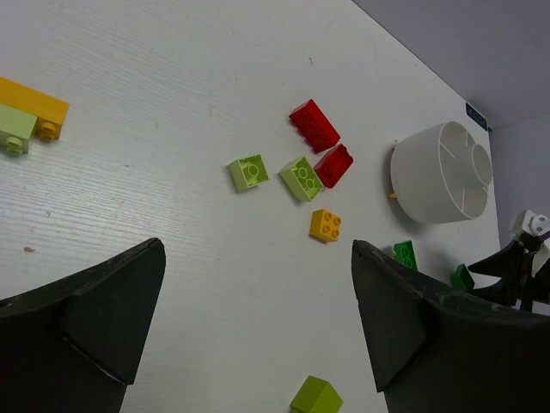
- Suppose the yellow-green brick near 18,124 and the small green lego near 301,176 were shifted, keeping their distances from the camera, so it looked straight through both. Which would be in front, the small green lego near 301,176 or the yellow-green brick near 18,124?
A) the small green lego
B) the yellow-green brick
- B
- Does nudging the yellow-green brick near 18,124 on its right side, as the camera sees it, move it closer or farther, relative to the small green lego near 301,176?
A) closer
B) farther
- B
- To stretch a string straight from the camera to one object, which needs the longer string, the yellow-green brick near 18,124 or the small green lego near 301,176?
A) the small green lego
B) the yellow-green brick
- A
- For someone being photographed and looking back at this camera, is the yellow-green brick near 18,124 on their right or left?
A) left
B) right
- B
